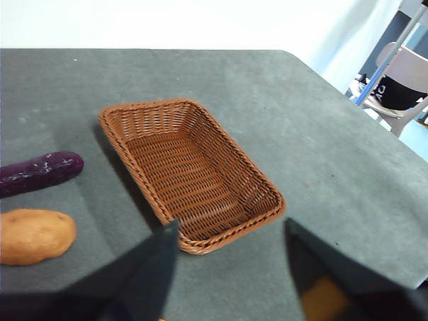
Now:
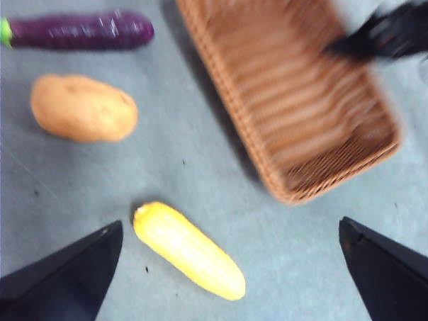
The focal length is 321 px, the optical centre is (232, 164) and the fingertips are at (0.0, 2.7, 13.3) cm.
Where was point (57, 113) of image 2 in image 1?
[3, 242]
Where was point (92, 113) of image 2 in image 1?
[33, 235]
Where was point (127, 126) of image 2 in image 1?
[67, 238]
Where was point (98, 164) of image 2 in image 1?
[47, 281]
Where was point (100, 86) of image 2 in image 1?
[38, 211]
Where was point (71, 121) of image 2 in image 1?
[15, 246]
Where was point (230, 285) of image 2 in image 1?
out of view
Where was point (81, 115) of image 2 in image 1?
[24, 239]
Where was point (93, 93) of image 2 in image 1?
[32, 218]
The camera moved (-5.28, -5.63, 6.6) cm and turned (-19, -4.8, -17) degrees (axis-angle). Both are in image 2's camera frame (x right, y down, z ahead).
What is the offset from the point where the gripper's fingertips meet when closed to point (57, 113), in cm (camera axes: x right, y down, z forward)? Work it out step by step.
Match in image 1: (3, 242)
Lens distortion: small
With the camera's turn undone = (3, 242) rotated by (19, 4.8, 17) degrees = (43, 71)
Parallax in y = 71 − 113 = -42 px
Pixels from centre = 71 − 164 = -93 px
Depth = (focal length × move down − pixels from centre × move ahead) / parallax = (321 × (-5.63) − (-93) × 6.6) / (-42) = (-1807.23 − (-613.8)) / (-42) = -1193.43 / (-42) = 28.4 cm
Right of the camera ≈ -15.3 cm
Down from the camera ≈ -4.5 cm
From the fingertips = (right, down, depth) − fingertips = (-15.3, -4.5, 28.4) − (0.0, 2.7, 13.3) = (-15.3, -7.2, 15.1) cm
Between the fingers? no
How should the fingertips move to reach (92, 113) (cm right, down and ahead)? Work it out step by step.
Match in image 1: (33, 235)
Lens distortion: small
With the camera's turn undone = (33, 235) rotated by (19, 4.8, 17) degrees = (70, 73)
Parallax in y = 73 − 113 = -40 px
Pixels from centre = 73 − 164 = -91 px
Depth = (focal length × move down − pixels from centre × move ahead) / parallax = (321 × (-5.63) − (-91) × 6.6) / (-40) = (-1807.23 − (-600.6)) / (-40) = -1206.63 / (-40) = 30.2 cm
Right of the camera ≈ -13.0 cm
Down from the camera ≈ -4.7 cm
From the fingertips = (right, down, depth) − fingertips = (-13.0, -4.7, 30.2) − (0.0, 2.7, 13.3) = (-13.0, -7.4, 16.9) cm
Between the fingers? no
